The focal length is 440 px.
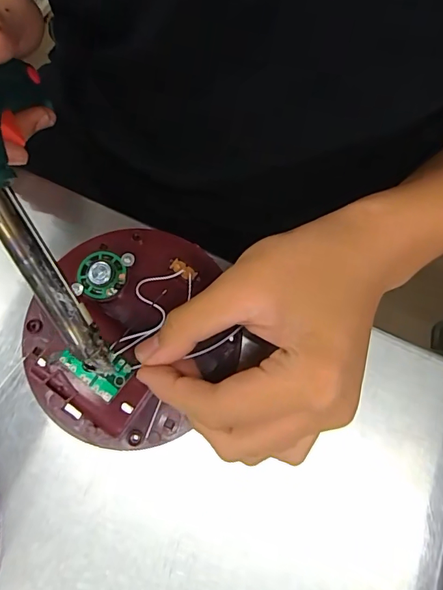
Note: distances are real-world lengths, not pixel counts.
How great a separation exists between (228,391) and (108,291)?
9.9 cm

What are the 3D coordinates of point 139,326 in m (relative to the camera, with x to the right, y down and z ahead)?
(-0.048, 0.016, 0.261)

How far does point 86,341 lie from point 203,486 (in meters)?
0.109

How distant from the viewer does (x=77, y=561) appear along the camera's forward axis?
0.242 metres

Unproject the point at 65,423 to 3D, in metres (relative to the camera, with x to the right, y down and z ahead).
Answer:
(-0.084, 0.066, 0.247)

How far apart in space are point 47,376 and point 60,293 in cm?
6.4

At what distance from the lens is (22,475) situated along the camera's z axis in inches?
9.66

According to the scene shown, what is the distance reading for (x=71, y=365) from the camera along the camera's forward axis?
9.22 inches

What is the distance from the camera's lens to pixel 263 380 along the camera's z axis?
0.193 meters

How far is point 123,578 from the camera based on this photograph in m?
0.242

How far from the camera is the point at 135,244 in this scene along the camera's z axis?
10.54 inches

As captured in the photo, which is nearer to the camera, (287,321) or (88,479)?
(287,321)

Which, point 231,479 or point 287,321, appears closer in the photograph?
point 287,321

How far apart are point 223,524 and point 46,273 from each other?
0.523ft

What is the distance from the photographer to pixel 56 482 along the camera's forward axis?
0.818 ft

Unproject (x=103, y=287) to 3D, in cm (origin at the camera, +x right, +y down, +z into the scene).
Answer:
(-6.9, -0.7, 25.6)

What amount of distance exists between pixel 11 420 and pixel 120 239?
116 millimetres

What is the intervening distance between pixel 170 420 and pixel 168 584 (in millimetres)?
76

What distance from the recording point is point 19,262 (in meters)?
0.185

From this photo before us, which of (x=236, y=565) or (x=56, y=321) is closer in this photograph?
(x=56, y=321)

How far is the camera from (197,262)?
27.1 centimetres
